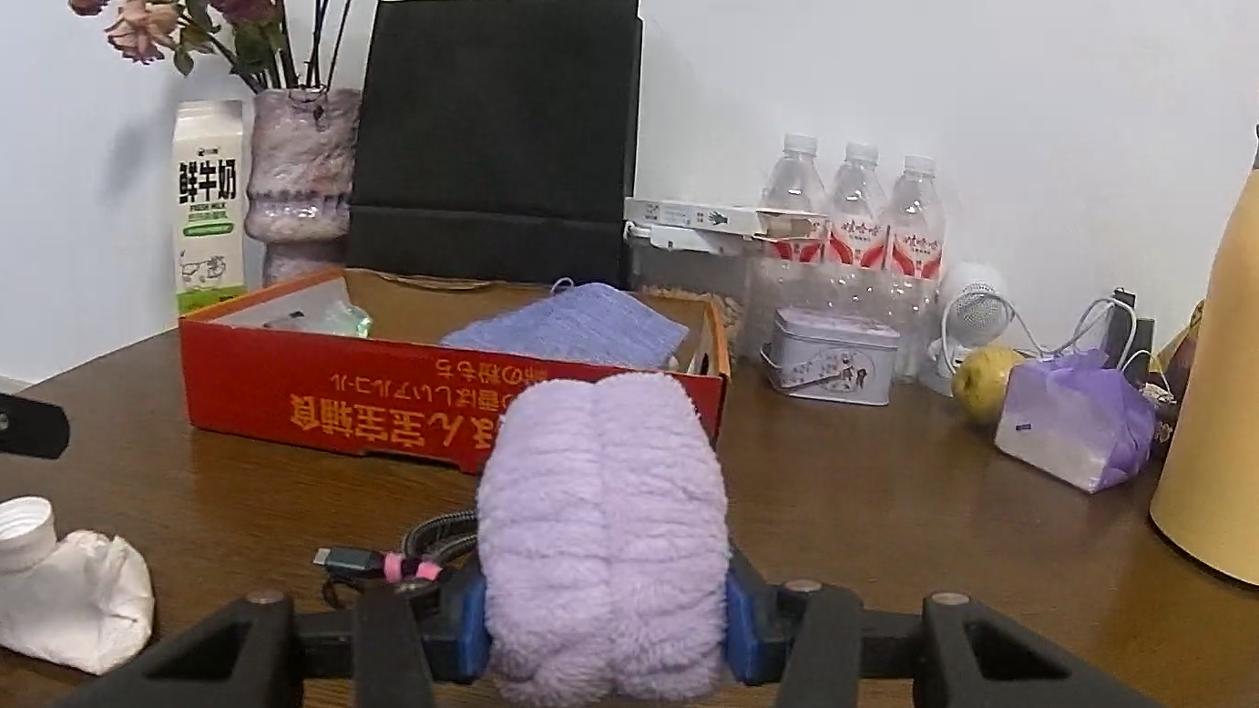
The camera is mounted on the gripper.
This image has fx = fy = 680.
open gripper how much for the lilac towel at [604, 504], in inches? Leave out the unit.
1.7
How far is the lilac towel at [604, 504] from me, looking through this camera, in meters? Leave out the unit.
0.117
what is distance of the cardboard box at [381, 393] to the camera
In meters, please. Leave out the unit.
0.348
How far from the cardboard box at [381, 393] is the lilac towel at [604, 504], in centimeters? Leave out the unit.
26.2
